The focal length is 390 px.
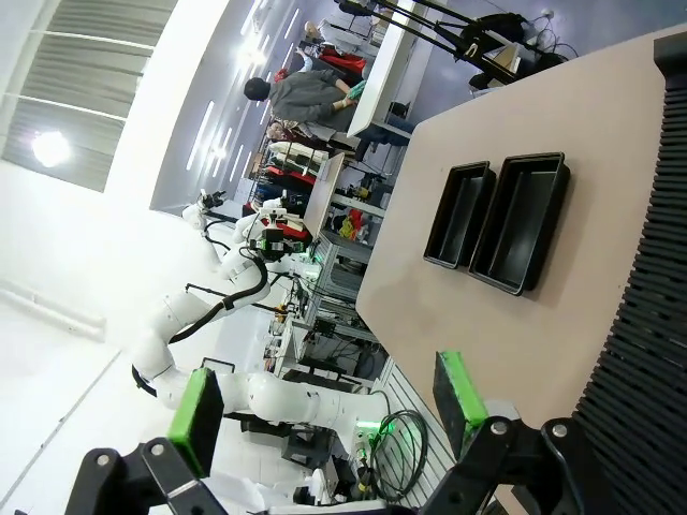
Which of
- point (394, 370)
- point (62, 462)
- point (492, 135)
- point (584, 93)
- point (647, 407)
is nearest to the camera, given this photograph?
point (647, 407)

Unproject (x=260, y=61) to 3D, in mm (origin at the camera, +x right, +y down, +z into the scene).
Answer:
(-1527, -3659, 6197)

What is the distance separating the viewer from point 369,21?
563.3 centimetres

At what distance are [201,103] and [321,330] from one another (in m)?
3.239

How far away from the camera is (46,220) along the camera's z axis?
3.491m

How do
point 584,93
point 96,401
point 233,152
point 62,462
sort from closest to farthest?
point 584,93 → point 62,462 → point 96,401 → point 233,152

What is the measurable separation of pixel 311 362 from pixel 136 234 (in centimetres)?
239.8

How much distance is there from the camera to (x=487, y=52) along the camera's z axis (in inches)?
80.03

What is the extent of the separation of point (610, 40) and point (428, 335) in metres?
1.715

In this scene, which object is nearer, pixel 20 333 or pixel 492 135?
pixel 492 135

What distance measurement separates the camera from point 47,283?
11.889 ft

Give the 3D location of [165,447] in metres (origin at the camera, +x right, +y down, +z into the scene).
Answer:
(-0.047, 0.048, 0.087)

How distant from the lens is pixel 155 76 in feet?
11.406

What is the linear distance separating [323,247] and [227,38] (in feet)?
10.485

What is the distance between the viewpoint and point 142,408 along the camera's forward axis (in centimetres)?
332.1

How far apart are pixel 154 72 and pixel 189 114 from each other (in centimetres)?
68.4

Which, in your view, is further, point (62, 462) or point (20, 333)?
point (20, 333)

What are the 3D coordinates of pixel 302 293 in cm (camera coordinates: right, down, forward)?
(-32.3, 20.2, 287.6)

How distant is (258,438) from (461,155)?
149.77 inches

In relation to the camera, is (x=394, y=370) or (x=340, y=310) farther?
(x=340, y=310)

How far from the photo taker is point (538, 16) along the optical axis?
1917mm

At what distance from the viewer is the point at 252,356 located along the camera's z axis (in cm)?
263.1

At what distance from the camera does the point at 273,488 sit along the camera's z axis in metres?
1.150
